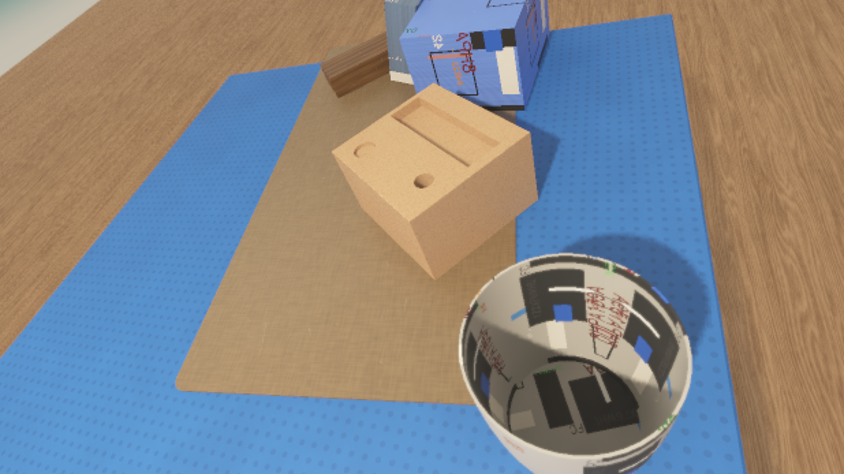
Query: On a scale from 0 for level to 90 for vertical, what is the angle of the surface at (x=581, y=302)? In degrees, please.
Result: about 86°
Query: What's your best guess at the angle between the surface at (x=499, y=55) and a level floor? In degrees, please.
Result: about 90°
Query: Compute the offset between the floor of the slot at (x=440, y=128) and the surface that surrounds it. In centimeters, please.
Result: about 0.9 cm
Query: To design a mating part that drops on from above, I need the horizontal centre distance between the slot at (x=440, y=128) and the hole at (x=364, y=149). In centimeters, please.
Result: about 6.1 cm
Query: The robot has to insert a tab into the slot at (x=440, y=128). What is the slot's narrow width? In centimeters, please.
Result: about 3.0 cm
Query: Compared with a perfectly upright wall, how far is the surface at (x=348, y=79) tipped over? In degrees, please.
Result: about 1°
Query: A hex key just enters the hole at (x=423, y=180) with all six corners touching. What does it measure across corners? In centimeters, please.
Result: about 1.4 cm
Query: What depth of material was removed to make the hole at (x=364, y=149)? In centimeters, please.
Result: about 0.3 cm
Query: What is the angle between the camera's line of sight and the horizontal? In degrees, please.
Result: about 48°
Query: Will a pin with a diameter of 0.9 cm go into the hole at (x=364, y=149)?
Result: yes
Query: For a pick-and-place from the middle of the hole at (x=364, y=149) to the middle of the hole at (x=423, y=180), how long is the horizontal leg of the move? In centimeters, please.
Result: about 6.8 cm
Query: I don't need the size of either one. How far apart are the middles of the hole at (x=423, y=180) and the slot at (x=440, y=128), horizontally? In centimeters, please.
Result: about 5.6 cm
